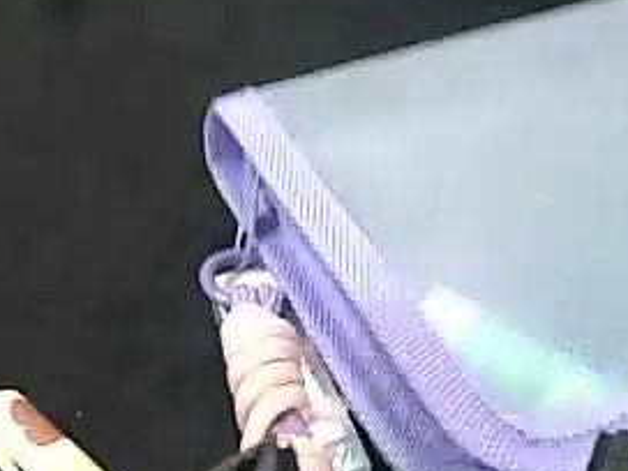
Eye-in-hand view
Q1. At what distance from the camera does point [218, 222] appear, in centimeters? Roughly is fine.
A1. 28 centimeters.

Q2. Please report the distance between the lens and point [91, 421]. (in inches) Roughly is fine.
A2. 9 inches.

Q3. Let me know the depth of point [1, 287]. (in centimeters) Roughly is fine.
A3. 27 centimeters.

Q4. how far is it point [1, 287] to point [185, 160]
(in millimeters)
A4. 62 millimeters.

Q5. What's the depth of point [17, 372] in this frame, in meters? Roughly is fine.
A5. 0.25 meters.

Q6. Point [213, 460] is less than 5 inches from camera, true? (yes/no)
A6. No.

